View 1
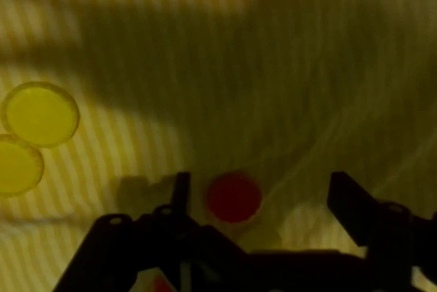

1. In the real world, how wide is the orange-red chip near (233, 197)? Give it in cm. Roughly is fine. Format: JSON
{"value_cm": 3}
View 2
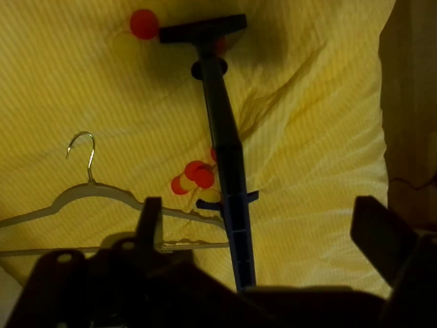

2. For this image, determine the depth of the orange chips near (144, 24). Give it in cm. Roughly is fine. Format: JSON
{"value_cm": 39}
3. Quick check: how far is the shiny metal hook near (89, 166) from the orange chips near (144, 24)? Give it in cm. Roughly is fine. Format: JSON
{"value_cm": 20}
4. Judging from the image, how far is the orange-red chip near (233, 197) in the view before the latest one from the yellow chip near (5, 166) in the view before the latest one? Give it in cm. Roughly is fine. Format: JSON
{"value_cm": 12}
